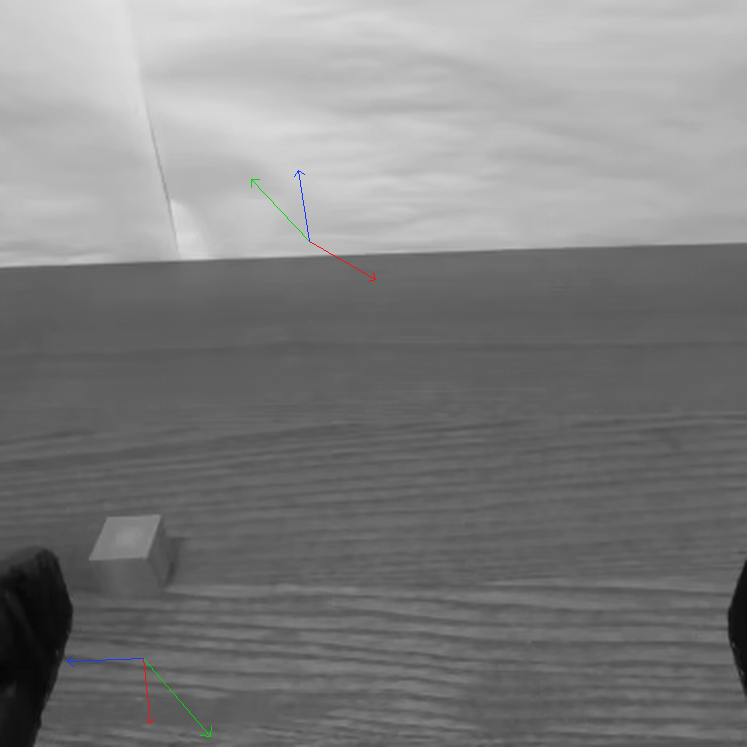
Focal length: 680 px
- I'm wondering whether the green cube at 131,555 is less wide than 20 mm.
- No.
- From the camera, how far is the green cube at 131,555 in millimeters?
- 307 mm.
